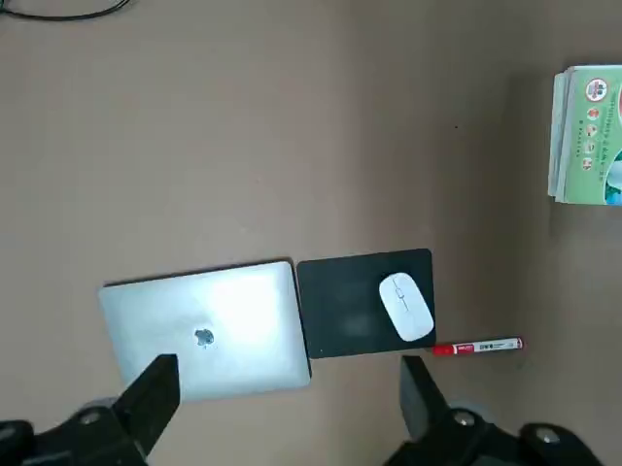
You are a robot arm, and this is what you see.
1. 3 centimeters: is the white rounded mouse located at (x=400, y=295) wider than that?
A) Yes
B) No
A)
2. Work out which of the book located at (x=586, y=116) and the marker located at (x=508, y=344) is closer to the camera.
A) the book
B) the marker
A)
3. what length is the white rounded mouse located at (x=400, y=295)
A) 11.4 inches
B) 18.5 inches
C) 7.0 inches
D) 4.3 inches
D)
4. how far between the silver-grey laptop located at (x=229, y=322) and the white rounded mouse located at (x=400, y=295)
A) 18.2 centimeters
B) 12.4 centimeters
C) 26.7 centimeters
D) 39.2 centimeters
C)
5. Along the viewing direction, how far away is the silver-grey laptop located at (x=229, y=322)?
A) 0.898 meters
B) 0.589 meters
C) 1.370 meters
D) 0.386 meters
B)
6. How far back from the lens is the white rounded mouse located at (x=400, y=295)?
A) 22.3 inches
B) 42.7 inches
A)
